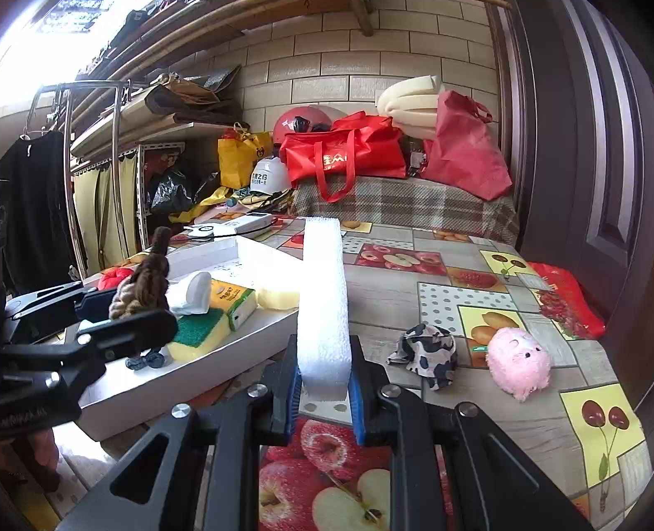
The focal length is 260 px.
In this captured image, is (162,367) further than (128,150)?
No

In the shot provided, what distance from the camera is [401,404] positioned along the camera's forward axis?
6.9 centimetres

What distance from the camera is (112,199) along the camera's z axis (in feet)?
3.224

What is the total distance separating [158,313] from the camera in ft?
0.327

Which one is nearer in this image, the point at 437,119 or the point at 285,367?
the point at 285,367

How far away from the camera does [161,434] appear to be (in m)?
0.050

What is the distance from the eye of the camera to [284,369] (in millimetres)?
88

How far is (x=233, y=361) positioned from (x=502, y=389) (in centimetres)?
24.0

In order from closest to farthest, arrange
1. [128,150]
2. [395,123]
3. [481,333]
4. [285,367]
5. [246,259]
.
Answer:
[285,367], [481,333], [246,259], [395,123], [128,150]

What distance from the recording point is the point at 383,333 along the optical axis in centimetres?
26.4

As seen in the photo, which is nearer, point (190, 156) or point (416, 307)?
point (416, 307)

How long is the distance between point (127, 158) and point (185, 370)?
125.9 cm

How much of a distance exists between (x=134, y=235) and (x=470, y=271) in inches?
50.86

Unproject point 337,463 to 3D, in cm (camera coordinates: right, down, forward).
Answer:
(0.7, 12.7, 12.9)

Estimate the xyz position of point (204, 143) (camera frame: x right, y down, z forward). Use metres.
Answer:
(-0.643, -0.653, 1.130)

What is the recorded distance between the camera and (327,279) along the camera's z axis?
11.1cm

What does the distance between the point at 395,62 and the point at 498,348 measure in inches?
46.11

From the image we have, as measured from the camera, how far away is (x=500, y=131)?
70.9cm

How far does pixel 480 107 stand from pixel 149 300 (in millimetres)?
1111

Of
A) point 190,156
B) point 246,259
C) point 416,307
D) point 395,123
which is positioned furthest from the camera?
point 190,156

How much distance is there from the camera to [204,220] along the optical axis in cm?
98.9

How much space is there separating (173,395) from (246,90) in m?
1.377

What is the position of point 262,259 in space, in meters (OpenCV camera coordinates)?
(-0.099, -0.010, 0.385)
